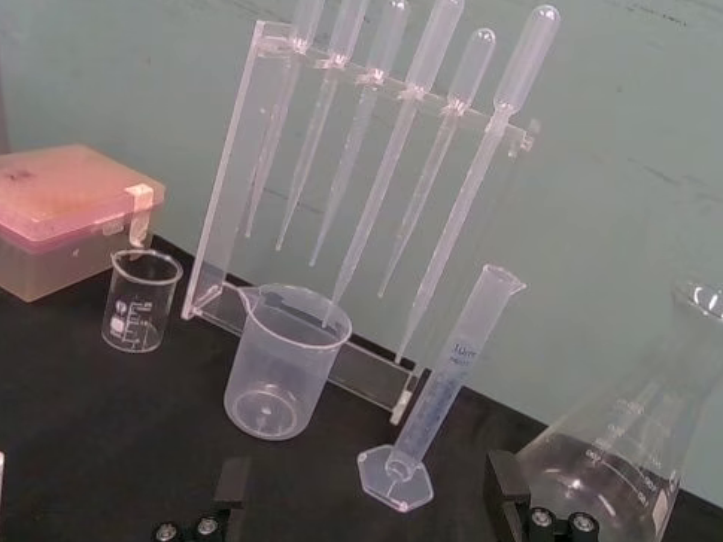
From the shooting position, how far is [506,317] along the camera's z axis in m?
0.659

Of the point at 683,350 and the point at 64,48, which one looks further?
the point at 64,48

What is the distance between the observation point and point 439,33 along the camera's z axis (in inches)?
11.98

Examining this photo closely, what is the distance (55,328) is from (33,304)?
0.026 metres

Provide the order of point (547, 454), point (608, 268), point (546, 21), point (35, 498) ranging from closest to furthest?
point (35, 498) < point (547, 454) < point (546, 21) < point (608, 268)

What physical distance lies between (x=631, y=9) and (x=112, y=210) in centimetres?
47.2

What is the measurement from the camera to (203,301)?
39.1 cm

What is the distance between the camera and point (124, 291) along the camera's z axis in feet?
1.035

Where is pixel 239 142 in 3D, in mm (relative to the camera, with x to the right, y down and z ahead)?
(-69, -73, 327)

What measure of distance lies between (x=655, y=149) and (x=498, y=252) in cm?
17.7

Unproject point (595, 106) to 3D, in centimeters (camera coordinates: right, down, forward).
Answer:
(22.1, -15.6, 56.3)

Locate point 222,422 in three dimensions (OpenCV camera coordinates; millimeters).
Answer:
(-74, 81, 310)

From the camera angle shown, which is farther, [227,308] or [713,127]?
[713,127]

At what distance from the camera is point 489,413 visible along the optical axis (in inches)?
15.86

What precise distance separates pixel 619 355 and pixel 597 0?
1.158 feet

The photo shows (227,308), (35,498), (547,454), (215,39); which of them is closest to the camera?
(35,498)

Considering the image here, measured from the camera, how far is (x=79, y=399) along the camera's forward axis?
0.288 metres

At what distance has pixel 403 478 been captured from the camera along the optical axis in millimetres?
306

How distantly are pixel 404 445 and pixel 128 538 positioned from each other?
13.3cm

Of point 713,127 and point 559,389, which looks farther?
point 559,389

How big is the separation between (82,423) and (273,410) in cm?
9.2

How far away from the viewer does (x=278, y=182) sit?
671mm

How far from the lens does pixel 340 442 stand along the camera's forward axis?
32.8cm
